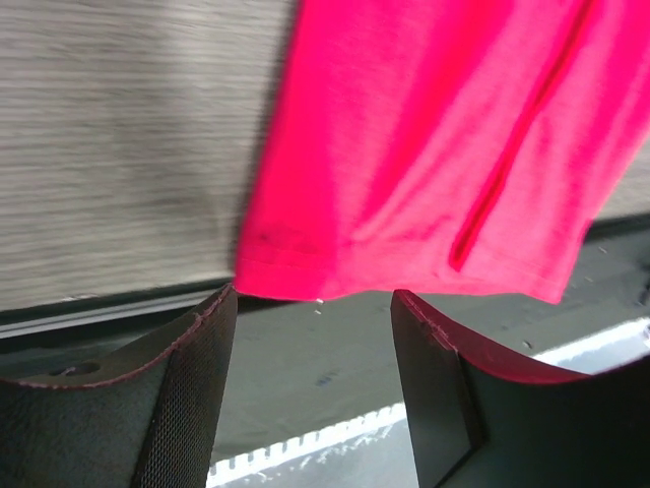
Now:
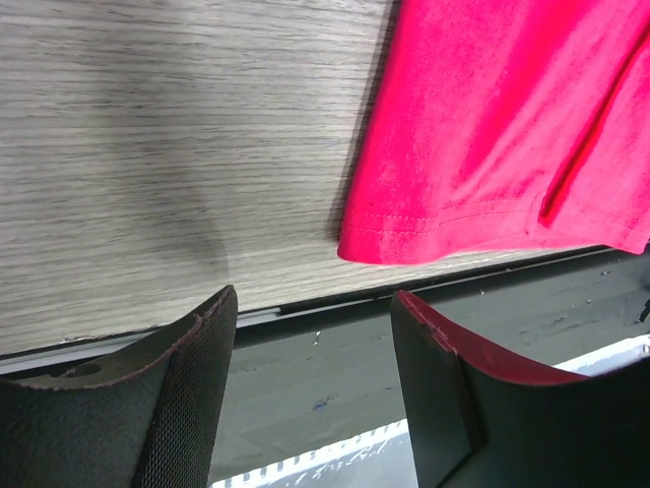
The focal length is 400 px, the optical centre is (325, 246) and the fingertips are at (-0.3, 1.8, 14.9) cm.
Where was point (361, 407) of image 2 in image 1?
[365, 384]
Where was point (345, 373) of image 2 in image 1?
[349, 347]
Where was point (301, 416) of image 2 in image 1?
[305, 391]
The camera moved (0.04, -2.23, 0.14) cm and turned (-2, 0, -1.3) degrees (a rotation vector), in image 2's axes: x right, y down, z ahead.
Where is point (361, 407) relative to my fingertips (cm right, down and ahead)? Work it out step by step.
Same point in image 1: (365, 384)
Lens distortion: small
Corrected for the turn = (365, 384) rotated by (2, 0, 1.3) degrees = (362, 369)
Disparity in y = 369 - 407 = -38 px
Pixels from centre = 369 - 246 = 123 px
Depth = (focal length · move down - pixels from centre · move ahead) / disparity = (400 · (-2.23) - 123 · 0.14) / (-38) = (-892 - 17.22) / (-38) = -909.22 / (-38) = 23.9 cm
Right of the camera = (x - centre x) · depth / focal length = (361 - 325) · 23.9 / 400 = 2.2 cm
Down from the camera = (y - centre y) · depth / focal length = (407 - 246) · 23.9 / 400 = 9.6 cm
From the fingertips = (right, down, depth) - fingertips = (2.2, 9.6, 23.9) - (-0.3, 1.8, 14.9) = (2.5, 7.8, 9.0) cm
Would closing now pinch that exact spot? no
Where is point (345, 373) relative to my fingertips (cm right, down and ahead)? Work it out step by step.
Same point in image 1: (349, 347)
Lens distortion: small
Corrected for the turn = (349, 347) rotated by (2, 0, 1.3) degrees = (347, 333)
Disparity in y = 333 - 373 = -40 px
Pixels from centre = 333 - 246 = 87 px
Depth = (focal length · move down - pixels from centre · move ahead) / disparity = (400 · (-2.23) - 87 · 0.14) / (-40) = (-892 - 12.18) / (-40) = -904.18 / (-40) = 22.6 cm
Right of the camera = (x - centre x) · depth / focal length = (345 - 325) · 22.6 / 400 = 1.1 cm
Down from the camera = (y - centre y) · depth / focal length = (373 - 246) · 22.6 / 400 = 7.2 cm
From the fingertips = (right, down, depth) - fingertips = (1.1, 7.2, 22.6) - (-0.3, 1.8, 14.9) = (1.4, 5.4, 7.7) cm
Would closing now pinch that exact spot? no
